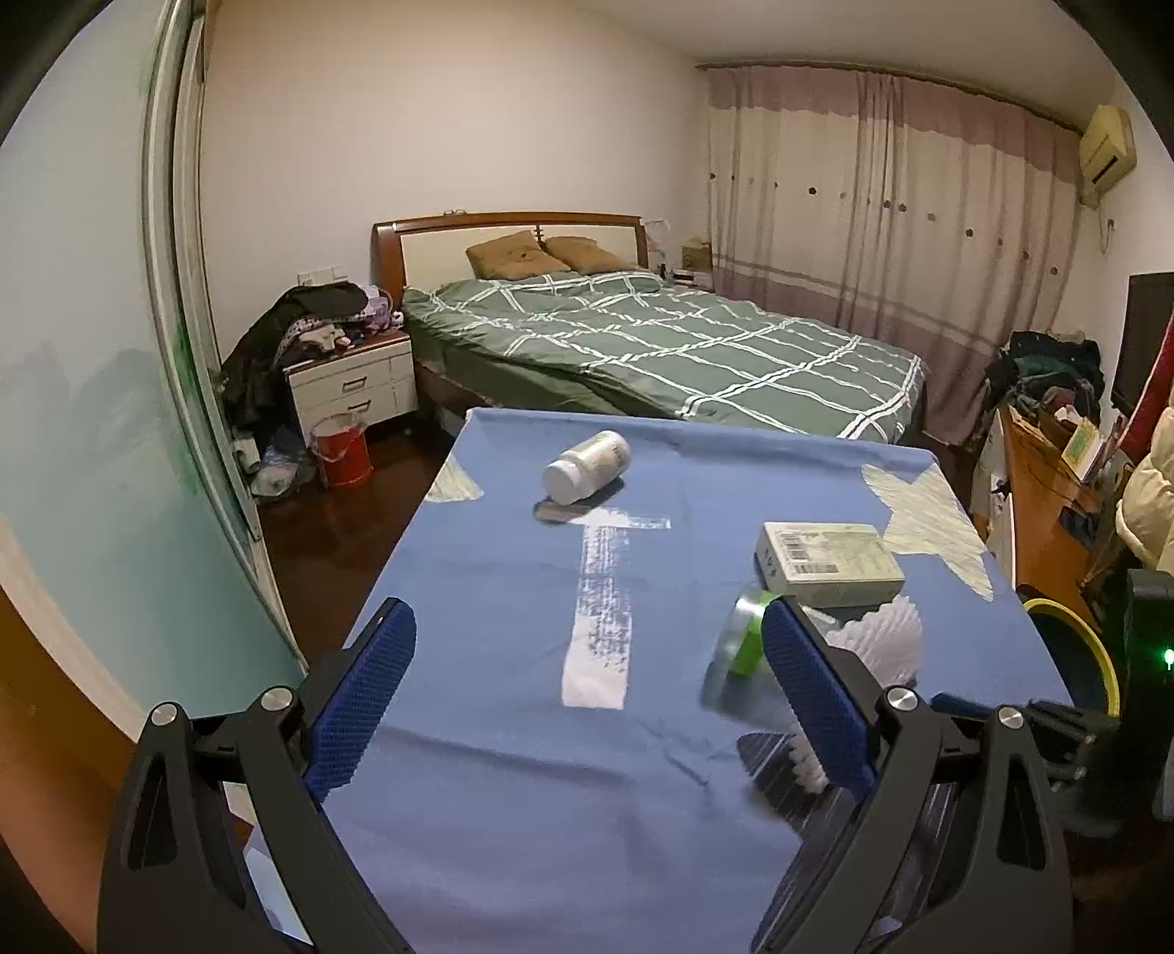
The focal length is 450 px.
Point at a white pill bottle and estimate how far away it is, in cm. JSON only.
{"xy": [585, 468], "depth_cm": 40.5}
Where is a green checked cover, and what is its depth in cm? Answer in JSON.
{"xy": [609, 343], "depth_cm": 149.0}
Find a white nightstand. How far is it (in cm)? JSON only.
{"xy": [368, 379], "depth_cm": 178.6}
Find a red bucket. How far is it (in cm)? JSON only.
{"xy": [336, 439], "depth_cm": 161.5}
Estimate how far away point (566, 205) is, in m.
2.466
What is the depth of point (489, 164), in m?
2.031
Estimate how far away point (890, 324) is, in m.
2.368
